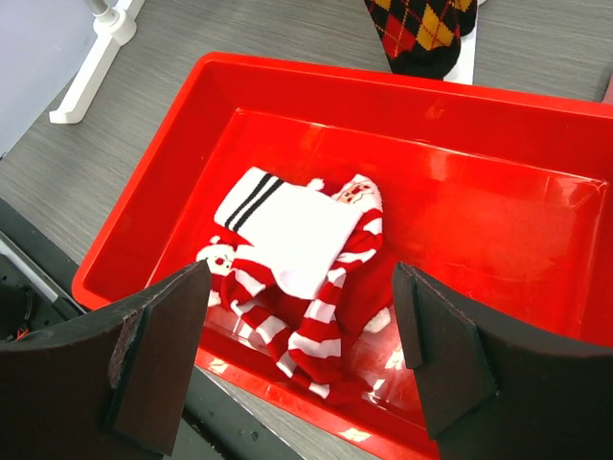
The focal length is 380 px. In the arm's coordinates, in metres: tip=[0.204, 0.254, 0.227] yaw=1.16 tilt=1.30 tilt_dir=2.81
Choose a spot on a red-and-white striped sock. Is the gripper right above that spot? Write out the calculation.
Red-and-white striped sock: at (316, 335)
Where the gripper would land: (367, 341)
Offset right in the picture ≈ -0.029 m
Offset up in the picture ≈ -0.003 m
Picture right, in the arm's axes = (cos(yaw), sin(yaw)) = (cos(1.16), sin(1.16)) = (0.399, 0.917)
Picture up, in the arm's axes = (-sin(yaw), cos(yaw)) = (-0.917, 0.399)
Move = offset right × picture right + offset up × picture up = -0.029 × (0.399, 0.917) + (-0.003) × (-0.917, 0.399) = (-0.009, -0.028) m
Goal = tip + move = (0.204, 0.254) + (-0.009, -0.028) = (0.195, 0.226) m
Length of the move = √((-0.009)² + (-0.028)²) = 0.029 m
Lined up (within 0.02 m)? 0.029 ≥ 0.02, so no
